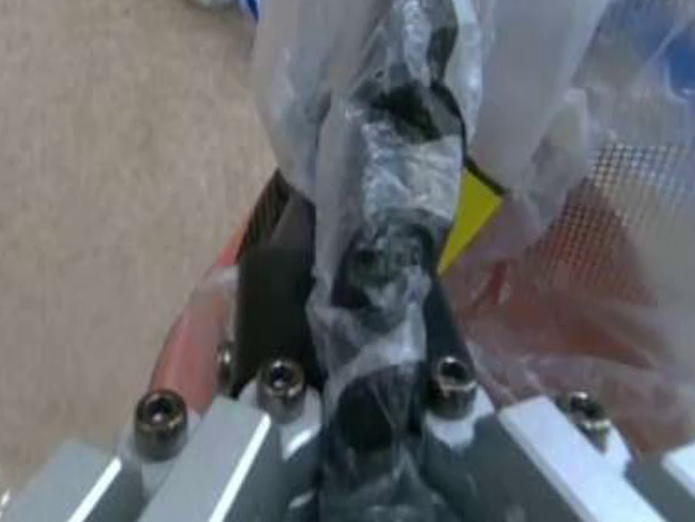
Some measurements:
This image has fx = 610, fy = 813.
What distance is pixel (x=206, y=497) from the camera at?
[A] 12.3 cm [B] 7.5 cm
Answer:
B
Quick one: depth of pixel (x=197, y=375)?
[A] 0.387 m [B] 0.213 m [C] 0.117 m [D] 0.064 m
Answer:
C
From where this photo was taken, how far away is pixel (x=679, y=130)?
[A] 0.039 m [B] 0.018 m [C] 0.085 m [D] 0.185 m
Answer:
D
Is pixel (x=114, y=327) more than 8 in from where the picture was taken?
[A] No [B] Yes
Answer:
B
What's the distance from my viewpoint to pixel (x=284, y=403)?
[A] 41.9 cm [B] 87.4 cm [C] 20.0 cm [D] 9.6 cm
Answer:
D
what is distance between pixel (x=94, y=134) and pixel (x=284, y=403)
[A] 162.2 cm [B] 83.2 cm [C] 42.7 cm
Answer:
C
